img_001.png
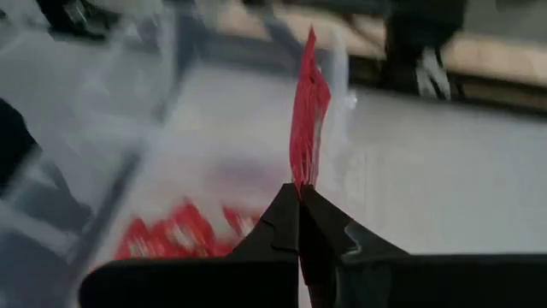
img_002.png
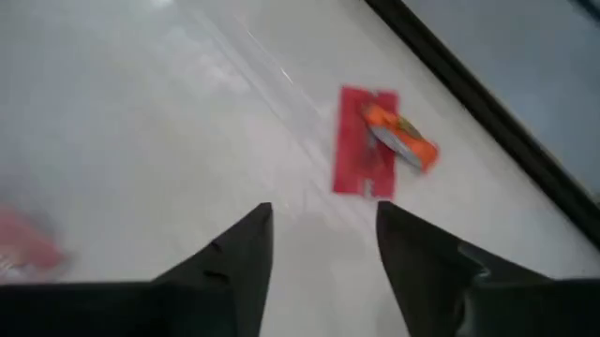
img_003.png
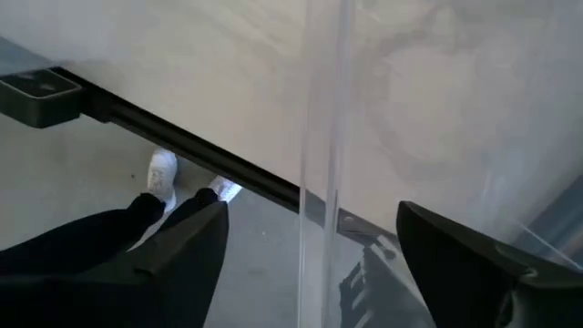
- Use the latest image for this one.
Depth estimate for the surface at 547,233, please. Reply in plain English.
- Estimated at 258 millimetres.
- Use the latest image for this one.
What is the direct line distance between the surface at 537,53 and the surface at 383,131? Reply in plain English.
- It's about 120 millimetres.
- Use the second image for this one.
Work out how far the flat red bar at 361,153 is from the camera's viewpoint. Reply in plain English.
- Looks like 307 millimetres.
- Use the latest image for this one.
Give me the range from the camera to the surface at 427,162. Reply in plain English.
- It's 250 millimetres away.
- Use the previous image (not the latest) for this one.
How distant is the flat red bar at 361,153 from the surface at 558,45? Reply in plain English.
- roughly 255 millimetres
